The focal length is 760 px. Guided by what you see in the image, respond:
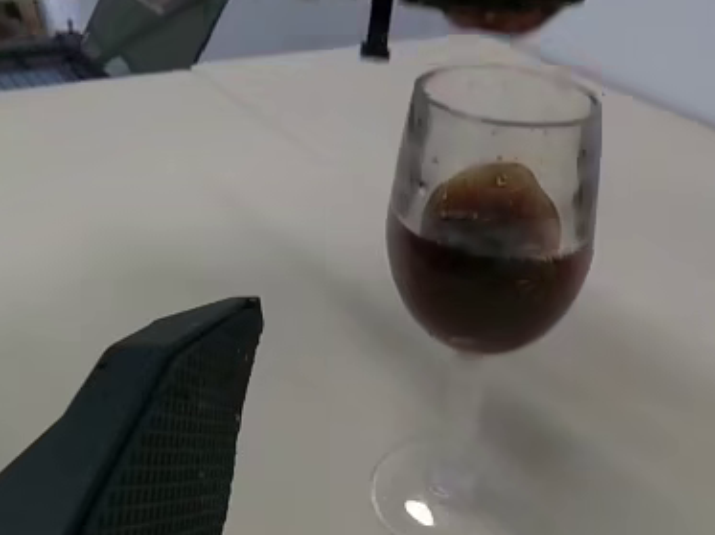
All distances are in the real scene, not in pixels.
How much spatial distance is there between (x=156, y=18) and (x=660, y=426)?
0.884m

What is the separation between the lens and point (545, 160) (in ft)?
0.758

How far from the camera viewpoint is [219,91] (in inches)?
28.96

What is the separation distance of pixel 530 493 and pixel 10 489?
11.28 inches

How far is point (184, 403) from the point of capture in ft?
0.260

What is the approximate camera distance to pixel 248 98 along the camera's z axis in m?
0.724

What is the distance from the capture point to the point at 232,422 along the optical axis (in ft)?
0.309

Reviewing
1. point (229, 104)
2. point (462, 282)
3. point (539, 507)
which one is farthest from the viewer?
point (229, 104)

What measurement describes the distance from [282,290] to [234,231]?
0.257 feet

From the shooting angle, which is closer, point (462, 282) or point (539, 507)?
point (462, 282)

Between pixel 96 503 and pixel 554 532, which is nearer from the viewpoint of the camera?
pixel 96 503

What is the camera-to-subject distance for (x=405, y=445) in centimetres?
34.2

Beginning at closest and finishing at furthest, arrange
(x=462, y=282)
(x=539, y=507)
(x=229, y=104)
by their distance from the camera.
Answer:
(x=462, y=282)
(x=539, y=507)
(x=229, y=104)

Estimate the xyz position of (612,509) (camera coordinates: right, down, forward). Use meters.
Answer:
(0.109, 0.103, 0.314)

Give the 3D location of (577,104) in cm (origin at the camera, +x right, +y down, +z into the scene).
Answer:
(7.4, -5.5, 24.6)

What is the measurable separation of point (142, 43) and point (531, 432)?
2.836 feet

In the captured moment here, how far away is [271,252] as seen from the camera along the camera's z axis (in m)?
0.481

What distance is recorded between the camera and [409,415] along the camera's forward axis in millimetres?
359

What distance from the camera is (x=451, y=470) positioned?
1.062 ft

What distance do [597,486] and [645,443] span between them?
4.0 cm

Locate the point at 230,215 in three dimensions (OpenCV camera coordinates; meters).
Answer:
(-0.084, -0.035, 0.521)

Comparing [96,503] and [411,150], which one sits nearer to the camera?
[96,503]
